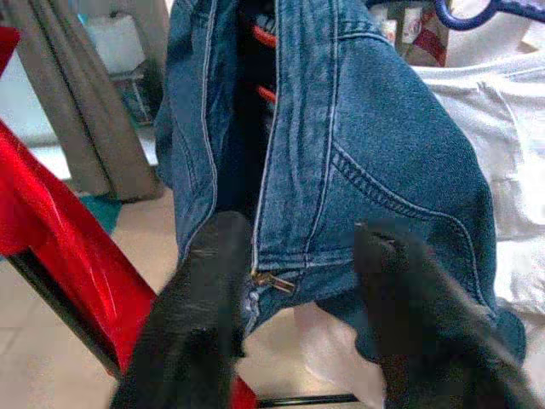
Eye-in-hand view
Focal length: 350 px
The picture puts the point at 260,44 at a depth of 225 mm.
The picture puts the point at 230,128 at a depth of 238 mm.
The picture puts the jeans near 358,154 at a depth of 171 mm.
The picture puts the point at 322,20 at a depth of 174 mm.
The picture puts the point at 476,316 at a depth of 60 mm.
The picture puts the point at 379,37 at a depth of 172 mm.
